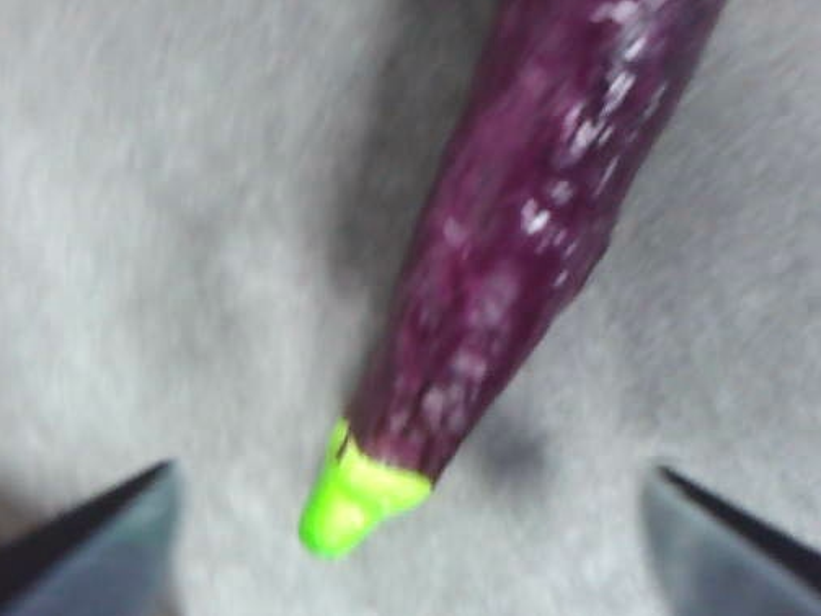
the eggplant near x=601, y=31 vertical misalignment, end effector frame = up 3 in
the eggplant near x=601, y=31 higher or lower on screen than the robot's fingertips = higher
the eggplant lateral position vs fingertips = right 1 in
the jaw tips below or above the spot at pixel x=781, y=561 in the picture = above
